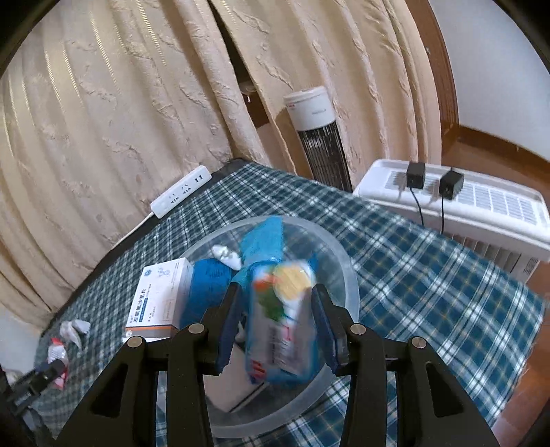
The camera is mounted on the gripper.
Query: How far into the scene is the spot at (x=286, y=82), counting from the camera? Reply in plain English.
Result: In this image, the depth of the spot at (x=286, y=82) is roughly 0.515 meters.
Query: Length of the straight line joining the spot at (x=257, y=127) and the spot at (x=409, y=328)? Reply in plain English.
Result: The straight-line distance between the spot at (x=257, y=127) and the spot at (x=409, y=328) is 0.577 meters.
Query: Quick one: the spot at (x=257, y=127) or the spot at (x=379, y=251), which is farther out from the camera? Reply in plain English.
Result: From the camera's viewpoint, the farther of the spot at (x=379, y=251) and the spot at (x=257, y=127) is the spot at (x=257, y=127).
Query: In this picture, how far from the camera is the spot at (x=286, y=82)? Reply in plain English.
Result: Relative to the camera, the spot at (x=286, y=82) sits at a depth of 0.515 meters.
